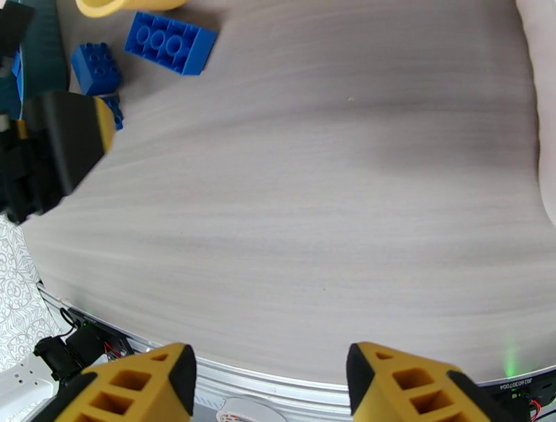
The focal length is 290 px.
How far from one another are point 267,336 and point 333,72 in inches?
8.28

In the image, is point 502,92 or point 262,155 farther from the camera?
point 262,155

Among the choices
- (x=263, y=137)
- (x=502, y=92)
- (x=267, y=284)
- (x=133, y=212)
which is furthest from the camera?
(x=133, y=212)

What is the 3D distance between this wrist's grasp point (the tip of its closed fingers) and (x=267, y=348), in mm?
171

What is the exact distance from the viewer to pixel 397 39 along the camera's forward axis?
123 mm

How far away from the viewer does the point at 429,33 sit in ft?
0.376

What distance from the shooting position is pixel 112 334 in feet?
1.189

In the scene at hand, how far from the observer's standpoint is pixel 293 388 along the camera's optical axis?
25.8 centimetres

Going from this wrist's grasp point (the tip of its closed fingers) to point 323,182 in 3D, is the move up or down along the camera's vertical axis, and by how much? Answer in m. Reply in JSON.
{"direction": "up", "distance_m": 0.068}

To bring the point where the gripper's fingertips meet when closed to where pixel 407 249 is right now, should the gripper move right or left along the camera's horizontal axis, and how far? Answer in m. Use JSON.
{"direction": "right", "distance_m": 0.078}

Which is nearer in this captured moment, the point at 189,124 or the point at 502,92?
the point at 502,92

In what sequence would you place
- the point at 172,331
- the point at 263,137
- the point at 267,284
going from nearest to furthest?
the point at 263,137
the point at 267,284
the point at 172,331

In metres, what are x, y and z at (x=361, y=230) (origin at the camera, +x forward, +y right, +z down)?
(0.173, 0.052, 0.010)

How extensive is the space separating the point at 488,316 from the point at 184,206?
0.246 meters

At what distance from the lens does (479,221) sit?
0.464ft

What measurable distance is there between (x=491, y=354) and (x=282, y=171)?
0.735ft

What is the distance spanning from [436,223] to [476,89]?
8.2cm

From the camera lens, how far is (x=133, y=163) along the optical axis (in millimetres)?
223

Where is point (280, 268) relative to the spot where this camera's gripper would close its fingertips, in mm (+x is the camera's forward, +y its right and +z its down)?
(116, 1, -10)

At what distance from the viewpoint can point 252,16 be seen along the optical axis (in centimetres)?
14.5

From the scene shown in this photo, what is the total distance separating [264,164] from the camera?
180mm

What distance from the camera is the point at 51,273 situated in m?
0.417

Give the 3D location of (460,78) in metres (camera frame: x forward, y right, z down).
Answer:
(0.118, 0.098, -0.072)

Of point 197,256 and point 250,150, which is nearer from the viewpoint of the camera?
point 250,150

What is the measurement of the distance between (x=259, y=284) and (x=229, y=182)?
80 millimetres

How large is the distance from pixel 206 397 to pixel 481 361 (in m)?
0.344

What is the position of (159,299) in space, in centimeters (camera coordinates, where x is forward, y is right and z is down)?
(27.9, -12.1, 8.9)
